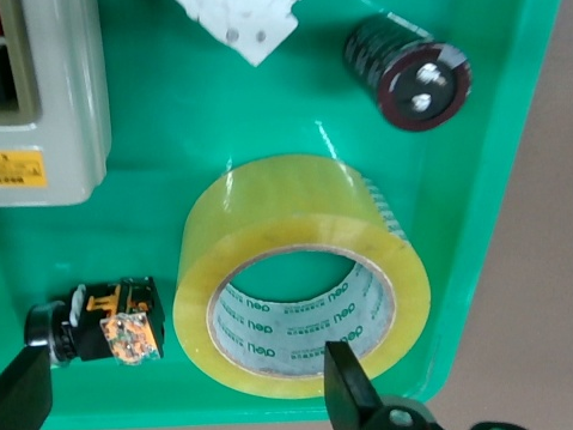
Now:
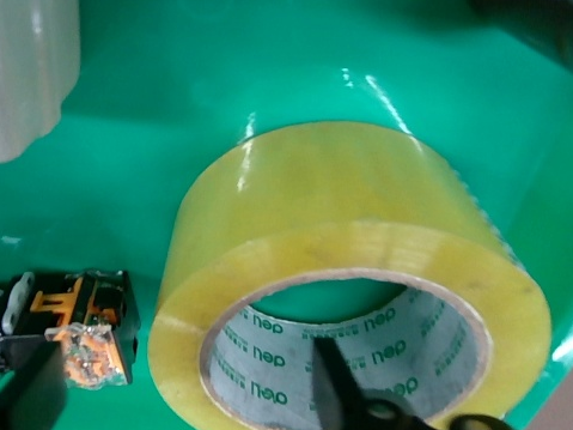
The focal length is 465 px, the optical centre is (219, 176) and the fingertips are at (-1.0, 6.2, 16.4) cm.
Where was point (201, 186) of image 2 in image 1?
[198, 206]
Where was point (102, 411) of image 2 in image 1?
[142, 389]
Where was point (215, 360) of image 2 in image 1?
[219, 326]
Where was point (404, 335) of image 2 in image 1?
[354, 299]
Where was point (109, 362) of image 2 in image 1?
[146, 341]
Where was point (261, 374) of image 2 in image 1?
[255, 338]
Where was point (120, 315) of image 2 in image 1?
[150, 306]
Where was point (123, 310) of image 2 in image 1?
[152, 303]
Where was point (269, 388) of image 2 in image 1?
[261, 347]
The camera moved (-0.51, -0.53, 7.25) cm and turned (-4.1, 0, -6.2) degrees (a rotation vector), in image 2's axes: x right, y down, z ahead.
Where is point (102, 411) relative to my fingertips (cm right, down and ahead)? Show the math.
Same point in image 1: (142, 389)
Lens distortion: small
Corrected for the turn = (142, 389) rotated by (4.1, 0, 6.2) degrees = (124, 341)
Shift in y = 341 - 411 = -70 px
Pixels from centre = 341 - 176 = 165 px
Depth = (focal length × move down - pixels from centre × move ahead) / shift = (465 × (-0.53) - 165 × 7.25) / (-70) = (-246.45 - 1196.25) / (-70) = -1442.7 / (-70) = 20.6 cm
Right of the camera = (x - centre x) × depth / focal length = (102 - 219) × 20.6 / 465 = -5.2 cm
Down from the camera = (y - centre y) × depth / focal length = (411 - 176) × 20.6 / 465 = 10.4 cm
From the fingertips = (right, down, depth) - fingertips = (-5.2, 10.4, 20.6) - (-1.0, 6.2, 16.4) = (-4.2, 4.2, 4.2) cm
If I closed now, would that point be between the fingertips? no
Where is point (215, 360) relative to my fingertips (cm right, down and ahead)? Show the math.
Same point in image 1: (219, 326)
Lens distortion: small
Corrected for the turn = (219, 326) rotated by (4.1, 0, 6.2) degrees = (205, 289)
Shift in y = 289 - 360 = -71 px
Pixels from centre = 289 - 176 = 113 px
Depth = (focal length × move down - pixels from centre × move ahead) / shift = (465 × (-0.53) - 113 × 7.25) / (-71) = (-246.45 - 819.25) / (-71) = -1065.7 / (-71) = 15.0 cm
Right of the camera = (x - centre x) × depth / focal length = (215 - 219) × 15.0 / 465 = -0.1 cm
Down from the camera = (y - centre y) × depth / focal length = (360 - 176) × 15.0 / 465 = 5.9 cm
From the fingertips = (right, down, depth) - fingertips = (-0.1, 5.9, 15.0) - (-1.0, 6.2, 16.4) = (0.9, -0.3, -1.4) cm
If I closed now, would that point be between the fingertips? yes
